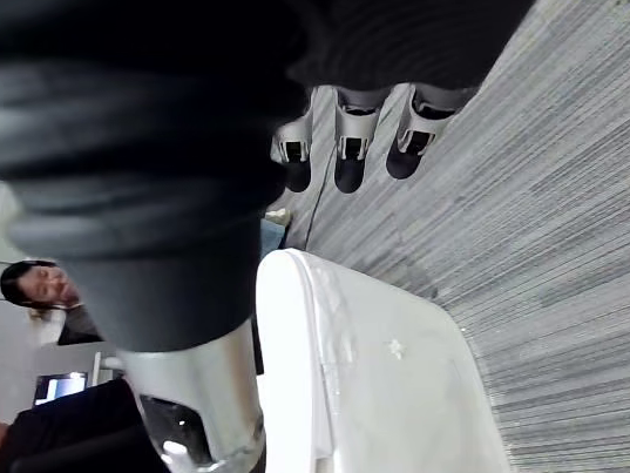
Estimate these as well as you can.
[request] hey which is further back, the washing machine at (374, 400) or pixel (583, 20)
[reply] pixel (583, 20)
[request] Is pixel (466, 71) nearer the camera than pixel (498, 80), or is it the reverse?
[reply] pixel (466, 71)
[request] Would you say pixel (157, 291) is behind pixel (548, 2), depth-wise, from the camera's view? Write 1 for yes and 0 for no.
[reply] 0
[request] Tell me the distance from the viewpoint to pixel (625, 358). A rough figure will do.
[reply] ~0.51 metres
